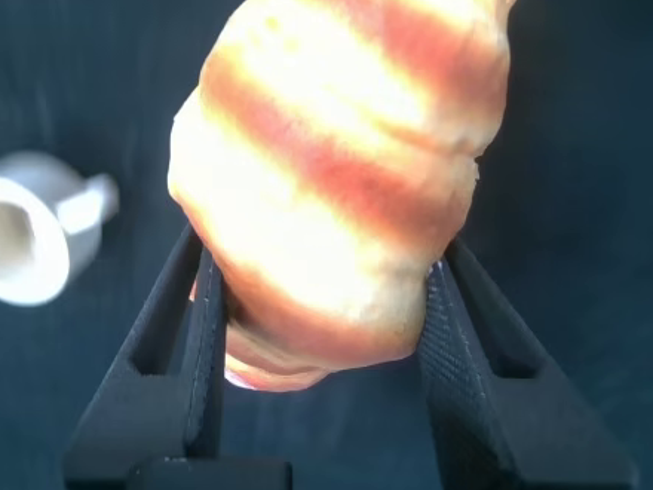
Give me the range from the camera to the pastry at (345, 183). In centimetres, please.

It's about 8.5 centimeters away.

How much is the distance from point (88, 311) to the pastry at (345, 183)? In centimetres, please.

They're about 21.5 centimeters apart.

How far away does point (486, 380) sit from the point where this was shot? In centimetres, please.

7.7 centimeters or so.

